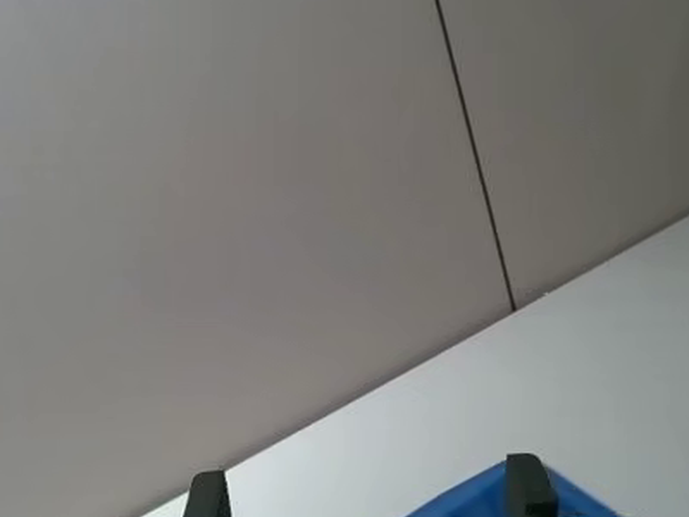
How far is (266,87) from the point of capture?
500 millimetres

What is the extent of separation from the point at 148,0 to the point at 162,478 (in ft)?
1.13

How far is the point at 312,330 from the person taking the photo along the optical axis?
551 mm

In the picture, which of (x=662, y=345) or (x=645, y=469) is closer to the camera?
(x=645, y=469)

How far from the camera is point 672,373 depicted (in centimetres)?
49.2

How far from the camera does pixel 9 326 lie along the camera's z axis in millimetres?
443

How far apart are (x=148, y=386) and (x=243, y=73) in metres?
0.24

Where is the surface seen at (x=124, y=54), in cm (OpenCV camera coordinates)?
(-14.8, -13.7, 45.2)

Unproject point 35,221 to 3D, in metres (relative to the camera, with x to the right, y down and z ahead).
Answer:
(-0.205, -0.025, 0.444)

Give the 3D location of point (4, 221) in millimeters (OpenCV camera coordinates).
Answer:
(-222, -24, 436)

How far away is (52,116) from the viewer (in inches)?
17.29

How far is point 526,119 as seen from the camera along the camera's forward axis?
1.989ft

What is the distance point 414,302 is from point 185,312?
200 millimetres

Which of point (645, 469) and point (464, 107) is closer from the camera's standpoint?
point (645, 469)

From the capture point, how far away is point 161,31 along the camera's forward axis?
46.0cm

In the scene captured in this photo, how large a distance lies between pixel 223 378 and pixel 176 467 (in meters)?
0.08

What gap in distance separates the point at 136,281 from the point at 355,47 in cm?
24.2

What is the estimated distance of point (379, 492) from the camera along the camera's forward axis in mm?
464

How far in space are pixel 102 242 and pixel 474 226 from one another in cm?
31.5

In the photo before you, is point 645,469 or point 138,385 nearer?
point 645,469

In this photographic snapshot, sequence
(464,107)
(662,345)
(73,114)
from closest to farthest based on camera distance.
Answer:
(73,114) < (662,345) < (464,107)

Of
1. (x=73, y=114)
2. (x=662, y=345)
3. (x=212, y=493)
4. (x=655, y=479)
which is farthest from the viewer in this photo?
(x=662, y=345)

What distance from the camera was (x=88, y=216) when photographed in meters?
0.46
